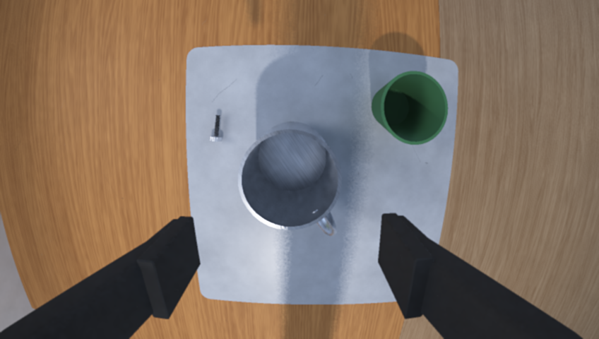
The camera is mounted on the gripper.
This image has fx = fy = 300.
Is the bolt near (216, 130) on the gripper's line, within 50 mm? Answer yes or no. no
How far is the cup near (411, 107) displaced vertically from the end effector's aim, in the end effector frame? 59 mm up
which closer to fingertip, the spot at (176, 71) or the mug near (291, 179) the mug near (291, 179)
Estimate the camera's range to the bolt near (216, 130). about 332 mm
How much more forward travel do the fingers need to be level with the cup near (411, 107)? about 218 mm
